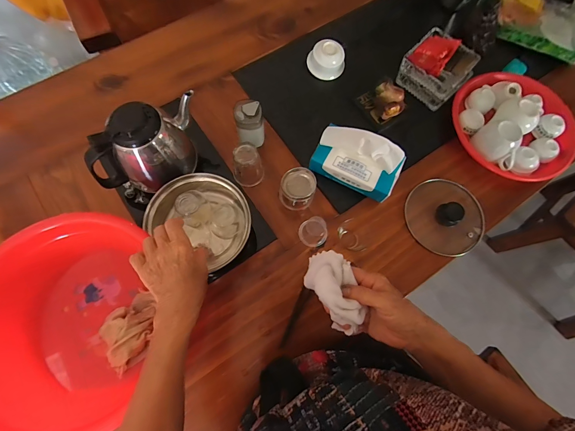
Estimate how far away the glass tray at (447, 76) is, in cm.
63.5
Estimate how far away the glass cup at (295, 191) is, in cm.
55.2
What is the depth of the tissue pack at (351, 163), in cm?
55.5
